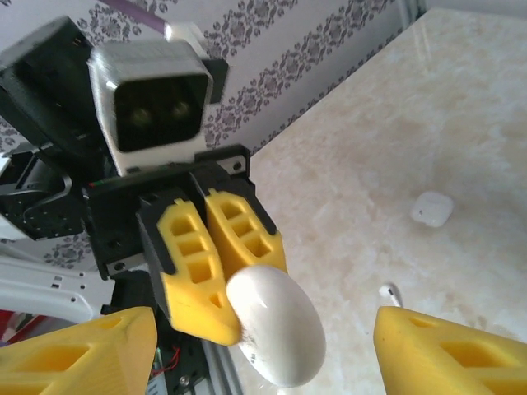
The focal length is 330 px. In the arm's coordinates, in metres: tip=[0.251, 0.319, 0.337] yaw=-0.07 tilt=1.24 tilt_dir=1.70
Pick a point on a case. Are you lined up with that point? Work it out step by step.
Case: pixel (278, 327)
Where the gripper would land if lowered vertically: (312, 354)
Gap right in the picture ≈ -0.008 m
Gap up in the picture ≈ 0.007 m
Picture right, in the arm's axes = (cos(yaw), sin(yaw)) = (cos(-0.07), sin(-0.07)) = (0.998, -0.070)
Picture up, in the arm's axes = (-sin(yaw), cos(yaw)) = (0.070, 0.998)
Move = gap right × picture right + gap up × picture up = -0.008 × (0.998, -0.070) + 0.007 × (0.070, 0.998) = (-0.007, 0.008) m
New position = tip + move = (0.251, 0.319) + (-0.007, 0.008) = (0.244, 0.327) m
Distance to move = √((-0.007)² + 0.008²) = 0.011 m
Lined up (within 0.02 m)? 0.011 < 0.02, so yes
